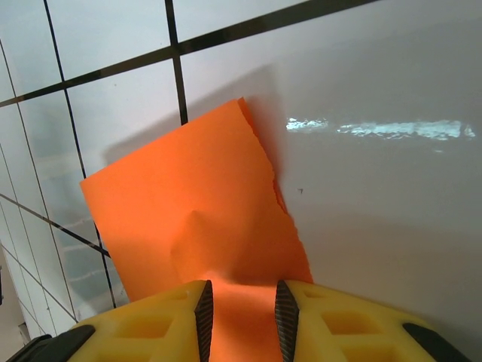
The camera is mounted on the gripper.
Operator: Determine, in the wrist camera frame, whether the TCP must shift up or down to point straight at the orange paper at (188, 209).
Robot: up
Operator: How far should I advance the hand so its fingertips are level with the orange paper? Report lengths in m. Roughly is fine.
Robot: 0.02
Operator: Where is the orange paper left-right relative to the gripper fingers, and how far? Report lengths in m. Roughly is fine. Use signs: + is right.
Robot: -0.02
